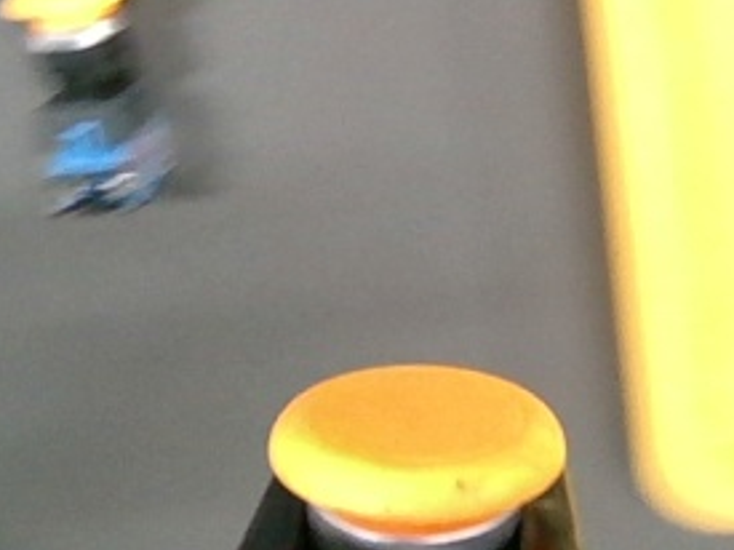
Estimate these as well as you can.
depth to the orange-yellow-capped button seen at 420,449 ... 13.8 centimetres
point 551,457 distance from viewpoint ... 14.2 centimetres
point 188,489 z distance from camera ... 44.7 centimetres
proximity winner point 220,49 vs point 140,441 ... Point 220,49
point 436,327 depth (from camera) ... 40.6 centimetres
measured depth of point 68,287 ... 41.5 centimetres
point 121,457 distance from viewpoint ... 44.4 centimetres
real distance point 188,489 to the orange-yellow-capped button seen at 420,449 ... 32.6 centimetres
